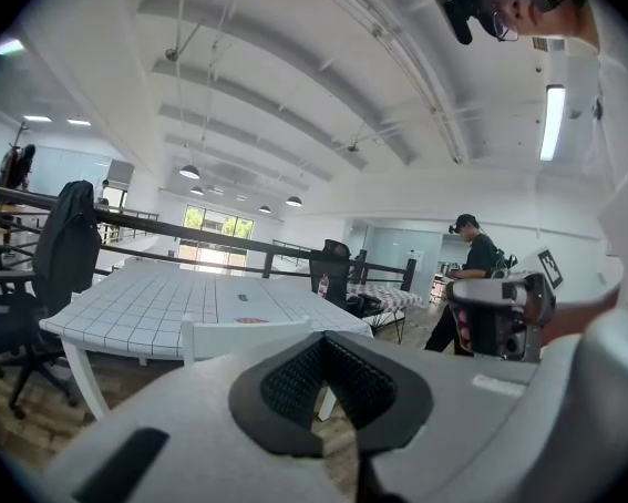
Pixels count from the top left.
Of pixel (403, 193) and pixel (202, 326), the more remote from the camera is pixel (403, 193).
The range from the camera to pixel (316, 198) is 591 centimeters.
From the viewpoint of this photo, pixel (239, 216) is 582 centimeters away.
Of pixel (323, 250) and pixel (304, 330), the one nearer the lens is pixel (304, 330).
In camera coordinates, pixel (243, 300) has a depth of 76 centimeters.
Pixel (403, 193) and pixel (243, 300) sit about 421 centimeters from each other.
